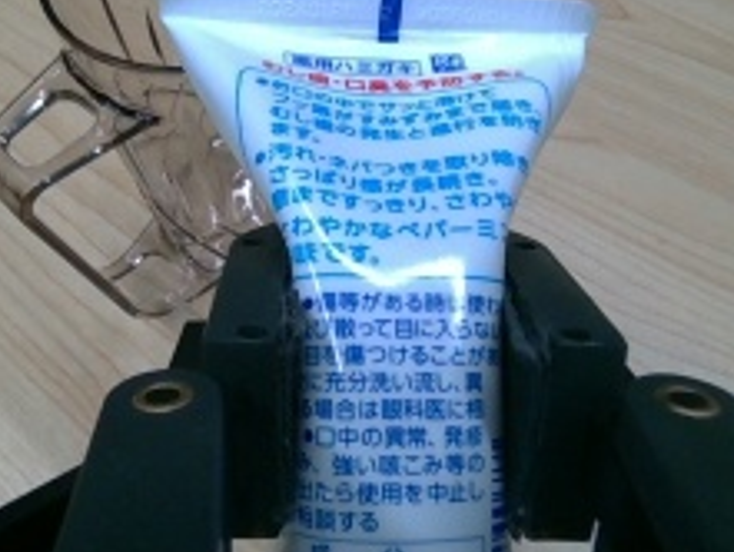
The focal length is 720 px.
Q: Please tell me the depth of the tube at <386, 194> as seen from the camera.
A: 9.2cm
Q: Not the pixel distance, the real one: how far is the mug at <171, 94> from the tube at <386, 194>?
A: 7.0cm
Q: How far would I have to move to get from pixel <483, 284> to pixel <283, 191> in a straight line?
A: 2.8cm
Q: Which one is closer to the lens, pixel <41, 407> or the mug at <171, 94>, in this image?
A: the mug at <171, 94>
Q: Work out how far pixel <283, 191> is from the camera's viewpoint.
A: 9.2cm
Q: i need the depth for pixel <51, 337>
A: 21.8cm
Q: depth from camera for pixel <406, 354>
A: 8.8cm
Q: depth from camera for pixel <626, 400>
A: 7.6cm
